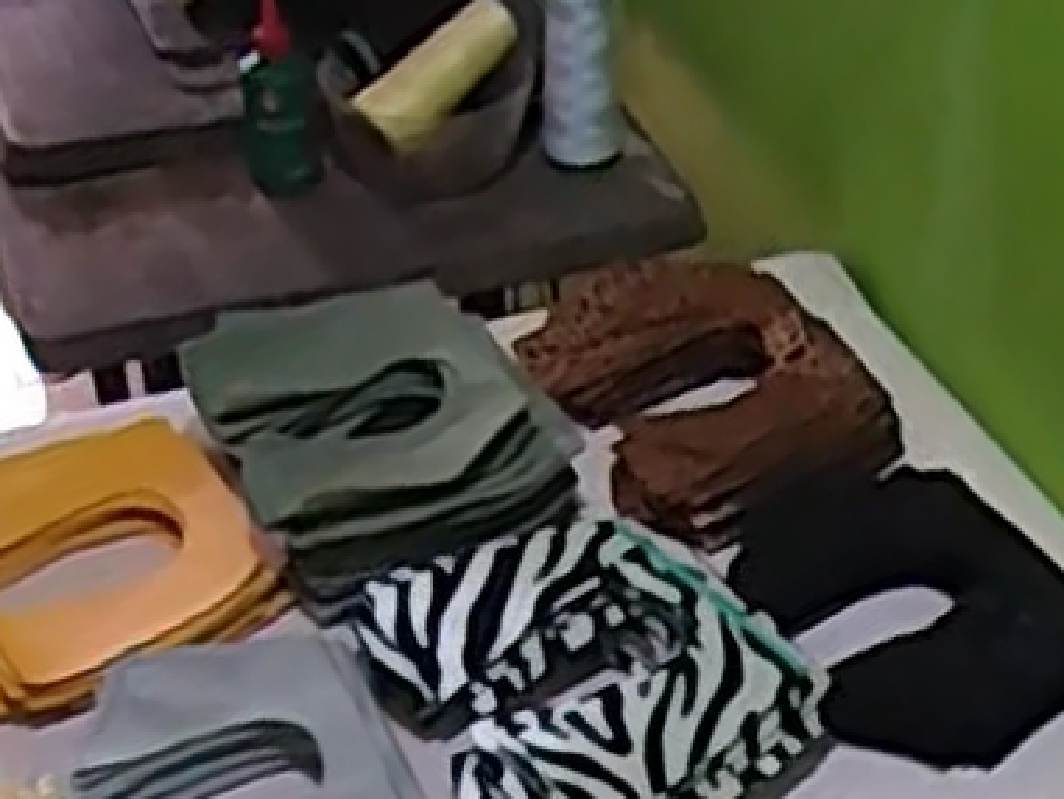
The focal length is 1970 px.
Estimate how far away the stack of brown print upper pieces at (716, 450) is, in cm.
95.3
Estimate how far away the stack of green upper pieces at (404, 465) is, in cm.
90.7
